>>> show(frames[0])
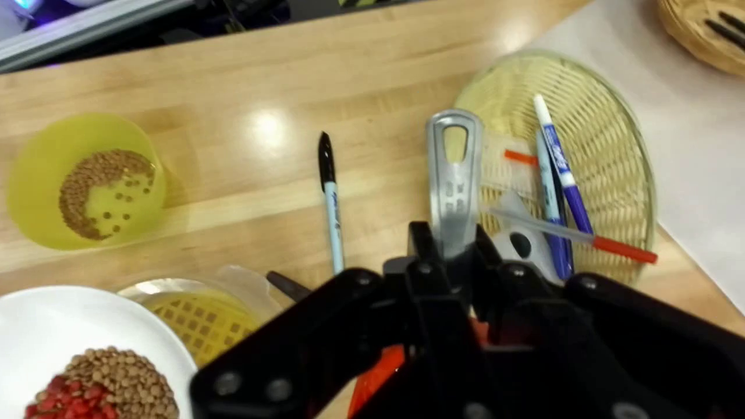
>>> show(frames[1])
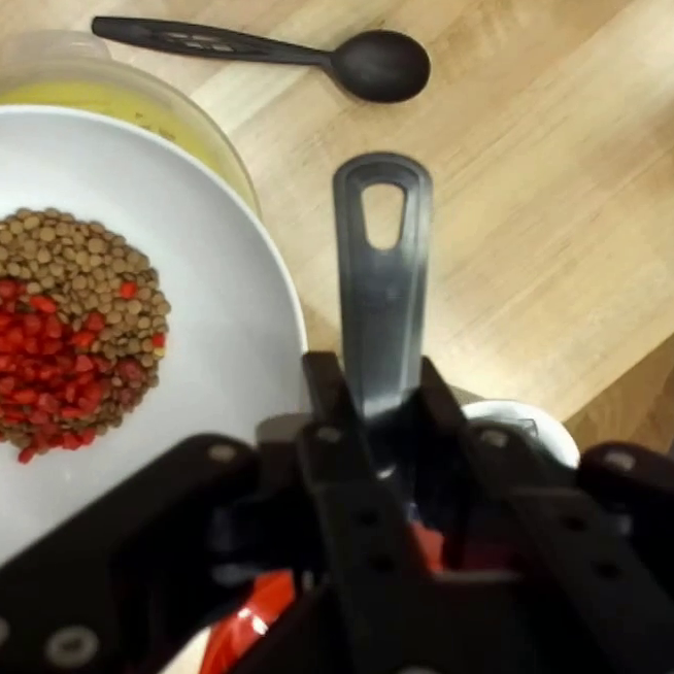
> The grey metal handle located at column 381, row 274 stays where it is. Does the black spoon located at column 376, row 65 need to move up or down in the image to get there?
down
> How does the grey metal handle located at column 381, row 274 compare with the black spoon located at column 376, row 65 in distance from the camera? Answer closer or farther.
closer
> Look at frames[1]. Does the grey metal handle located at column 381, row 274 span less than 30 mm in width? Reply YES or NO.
YES
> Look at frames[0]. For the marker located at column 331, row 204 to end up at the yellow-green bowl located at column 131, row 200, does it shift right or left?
left
